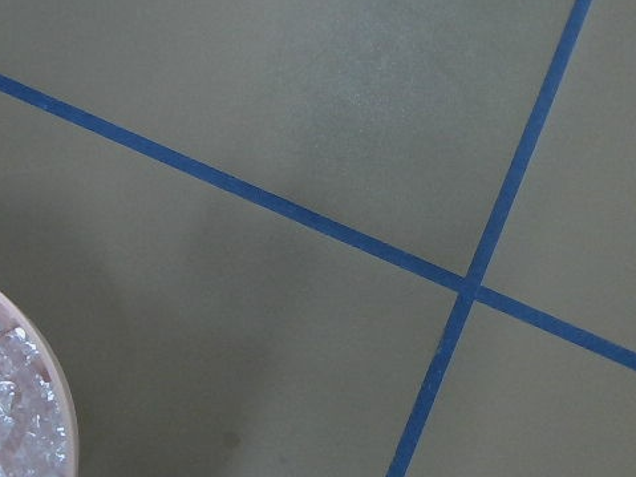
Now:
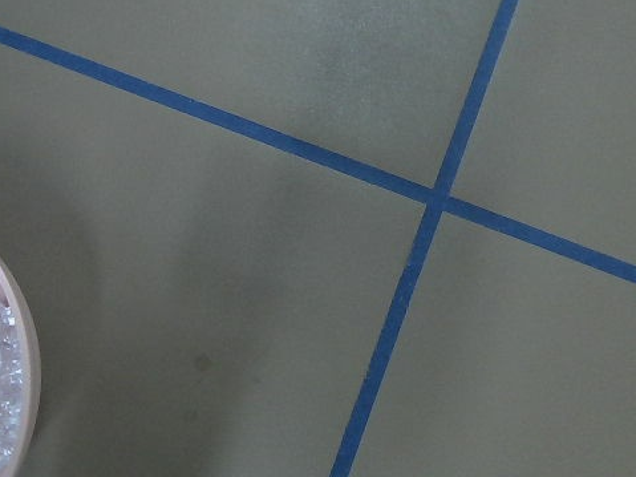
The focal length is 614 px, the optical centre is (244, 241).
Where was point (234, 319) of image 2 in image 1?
[264, 398]
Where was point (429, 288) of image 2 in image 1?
[458, 377]
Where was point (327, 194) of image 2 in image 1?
[361, 278]
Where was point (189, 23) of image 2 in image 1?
[232, 101]
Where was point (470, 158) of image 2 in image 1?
[503, 249]
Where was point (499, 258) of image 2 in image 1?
[528, 350]
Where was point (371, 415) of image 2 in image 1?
out of view
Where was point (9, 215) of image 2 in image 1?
[49, 284]
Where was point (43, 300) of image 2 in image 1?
[77, 370]
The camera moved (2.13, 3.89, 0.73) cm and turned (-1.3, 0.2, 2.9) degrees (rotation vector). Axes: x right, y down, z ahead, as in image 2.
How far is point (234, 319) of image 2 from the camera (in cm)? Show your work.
Same point in image 1: (264, 398)
Lens distortion: small
With the camera's turn undone = (264, 398) rotated by (1.3, -0.2, -2.9) degrees = (269, 382)
Shift in y = 382 - 319 = 63 px
Pixels from centre = 382 - 241 = 141 px
Depth = (focal length * move down - pixels from centre * move ahead) / shift = (614 * 3.89 - 141 * 0.73) / 63 = (2388.46 - 102.93) / 63 = 2285.53 / 63 = 36.3 cm
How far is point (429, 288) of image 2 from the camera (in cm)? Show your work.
Same point in image 1: (458, 377)
Lens distortion: small
With the camera's turn undone = (458, 377) rotated by (1.3, -0.2, -2.9) degrees = (461, 351)
Shift in y = 351 - 288 = 63 px
Pixels from centre = 351 - 241 = 110 px
Depth = (focal length * move down - pixels from centre * move ahead) / shift = (614 * 3.89 - 110 * 0.73) / 63 = (2388.46 - 80.3) / 63 = 2308.16 / 63 = 36.6 cm
